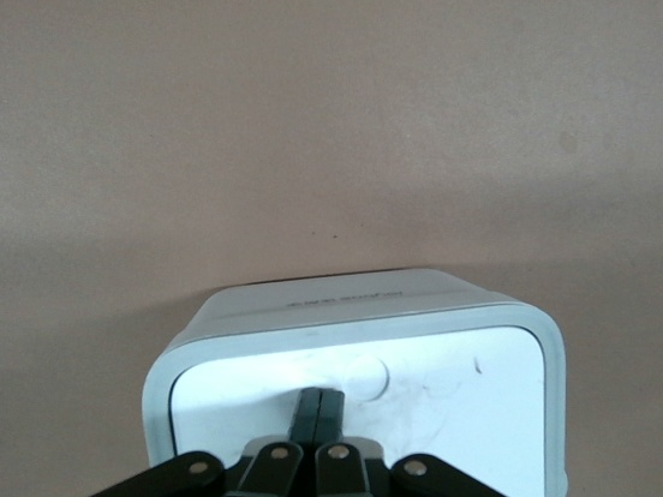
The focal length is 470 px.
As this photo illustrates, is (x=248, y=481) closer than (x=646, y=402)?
Yes

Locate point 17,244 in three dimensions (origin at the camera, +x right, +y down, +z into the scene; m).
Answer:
(-0.164, -0.002, 0.248)

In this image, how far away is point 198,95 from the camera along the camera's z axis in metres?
0.249

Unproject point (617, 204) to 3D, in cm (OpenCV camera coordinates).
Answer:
(17.8, -2.7, 28.1)

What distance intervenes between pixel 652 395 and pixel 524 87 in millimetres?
221

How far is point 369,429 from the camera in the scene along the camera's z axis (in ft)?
0.516

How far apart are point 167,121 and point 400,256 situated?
5.76 inches

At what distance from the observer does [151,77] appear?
0.804 ft

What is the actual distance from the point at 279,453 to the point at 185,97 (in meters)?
0.195

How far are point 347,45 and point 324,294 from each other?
137 mm

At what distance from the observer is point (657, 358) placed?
0.296 m

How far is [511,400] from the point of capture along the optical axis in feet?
0.518

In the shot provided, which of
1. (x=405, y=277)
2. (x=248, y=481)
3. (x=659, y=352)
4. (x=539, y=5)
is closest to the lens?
(x=248, y=481)

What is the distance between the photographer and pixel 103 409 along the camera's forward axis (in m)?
0.263

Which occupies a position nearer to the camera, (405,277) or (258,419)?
(258,419)

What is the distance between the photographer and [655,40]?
0.890 feet

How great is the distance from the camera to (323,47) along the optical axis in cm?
25.2

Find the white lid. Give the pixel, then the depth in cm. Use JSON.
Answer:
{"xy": [466, 390], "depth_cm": 15.7}
